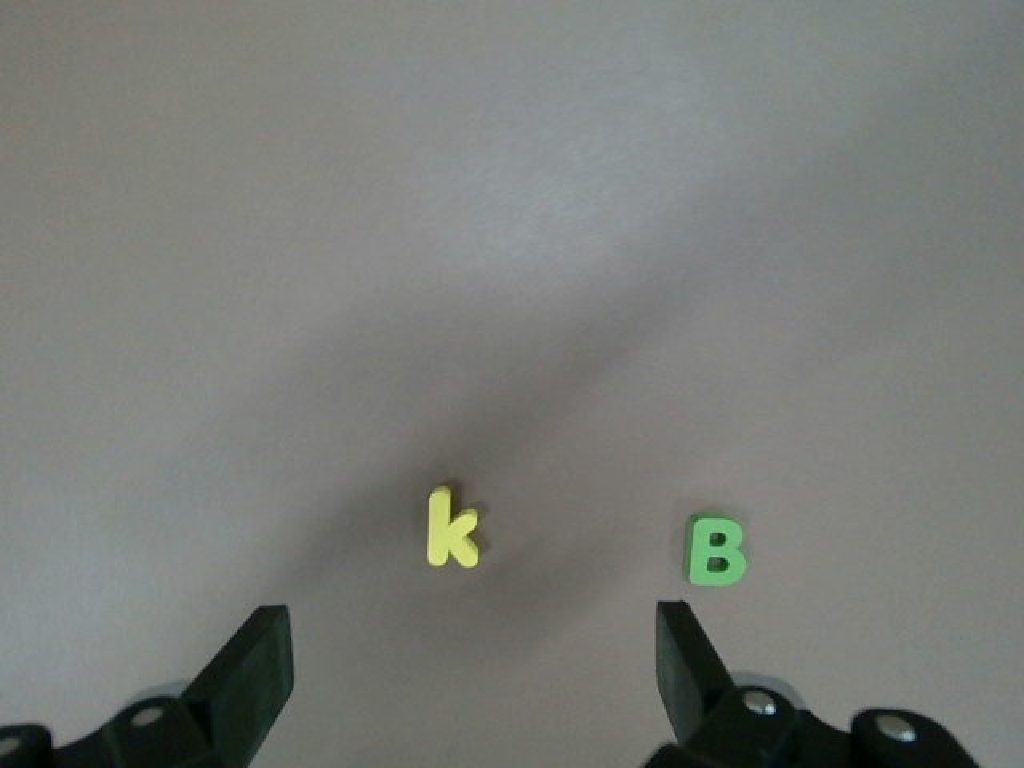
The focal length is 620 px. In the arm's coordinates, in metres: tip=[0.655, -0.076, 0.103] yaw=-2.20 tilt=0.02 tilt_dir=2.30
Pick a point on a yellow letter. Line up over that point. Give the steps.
Yellow letter: pixel (450, 532)
Going straight down, the gripper lands at: (489, 488)
Error right in the picture ≈ -0.017 m
Error up in the picture ≈ -0.017 m
Picture right, in the arm's axes = (cos(yaw), sin(yaw)) = (cos(-2.20), sin(-2.20)) = (-0.589, -0.808)
Picture up, in the arm's axes = (-sin(yaw), cos(yaw)) = (0.808, -0.589)
Move = error right · picture right + error up · picture up = -0.017 · (-0.589, -0.808) + (-0.017) · (0.808, -0.589) = (-0.004, 0.024) m
Goal = tip + move = (0.655, -0.076) + (-0.004, 0.024) = (0.651, -0.052) m
Length of the move = √((-0.004)² + 0.024²) = 0.024 m
Lined up already (within 0.02 m)? 0.024 ≥ 0.02, so no
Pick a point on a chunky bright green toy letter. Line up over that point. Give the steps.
Chunky bright green toy letter: pixel (716, 564)
Going straight down, the gripper lands at: (489, 488)
Error right in the picture ≈ 0.101 m
Error up in the picture ≈ -0.037 m
Picture right, in the arm's axes = (cos(yaw), sin(yaw)) = (cos(-2.20), sin(-2.20)) = (-0.589, -0.808)
Picture up, in the arm's axes = (-sin(yaw), cos(yaw)) = (0.808, -0.589)
Move = error right · picture right + error up · picture up = 0.101 · (-0.589, -0.808) + (-0.037) · (0.808, -0.589) = (-0.089, -0.060) m
Goal = tip + move = (0.655, -0.076) + (-0.089, -0.060) = (0.566, -0.136) m
Length of the move = √((-0.089)² + (-0.060)²) = 0.107 m
Lined up already (within 0.02 m)? 0.107 ≥ 0.02, so no
